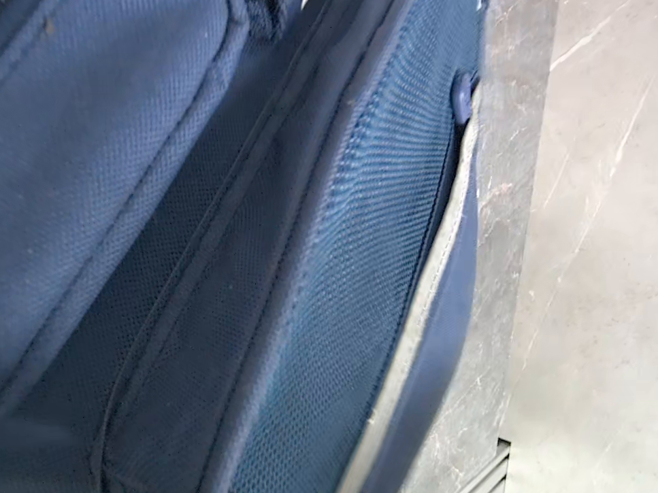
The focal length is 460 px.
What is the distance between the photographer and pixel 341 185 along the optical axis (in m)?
0.113

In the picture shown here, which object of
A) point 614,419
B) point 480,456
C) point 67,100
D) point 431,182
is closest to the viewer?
point 67,100

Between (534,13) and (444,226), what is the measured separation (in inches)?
20.13

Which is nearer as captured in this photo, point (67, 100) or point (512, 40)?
point (67, 100)

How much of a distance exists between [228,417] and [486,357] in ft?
1.810

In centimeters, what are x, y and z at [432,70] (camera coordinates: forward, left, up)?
(15.1, -2.8, 4.8)

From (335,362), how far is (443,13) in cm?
10.0

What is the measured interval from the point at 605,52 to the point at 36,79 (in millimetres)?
733

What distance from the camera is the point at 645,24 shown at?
665mm

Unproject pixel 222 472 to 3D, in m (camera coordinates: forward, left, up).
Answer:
(0.081, 0.020, -0.040)

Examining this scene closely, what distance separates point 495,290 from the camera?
0.591 meters

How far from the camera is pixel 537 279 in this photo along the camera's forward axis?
2.377 ft

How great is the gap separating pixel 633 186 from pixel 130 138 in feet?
2.299

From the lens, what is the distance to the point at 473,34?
0.598ft

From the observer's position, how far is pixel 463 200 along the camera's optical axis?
0.185 meters

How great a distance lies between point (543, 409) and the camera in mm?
720

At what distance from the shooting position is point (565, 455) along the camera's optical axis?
709 millimetres

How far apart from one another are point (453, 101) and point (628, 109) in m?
0.596

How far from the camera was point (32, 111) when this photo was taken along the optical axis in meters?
0.080

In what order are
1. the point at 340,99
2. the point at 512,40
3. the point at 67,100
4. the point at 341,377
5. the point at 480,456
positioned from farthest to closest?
the point at 480,456 > the point at 512,40 > the point at 341,377 > the point at 340,99 > the point at 67,100

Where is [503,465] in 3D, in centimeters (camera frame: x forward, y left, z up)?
(70.7, -22.6, -28.4)

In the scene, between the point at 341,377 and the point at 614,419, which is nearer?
the point at 341,377

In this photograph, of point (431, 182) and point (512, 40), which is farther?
point (512, 40)
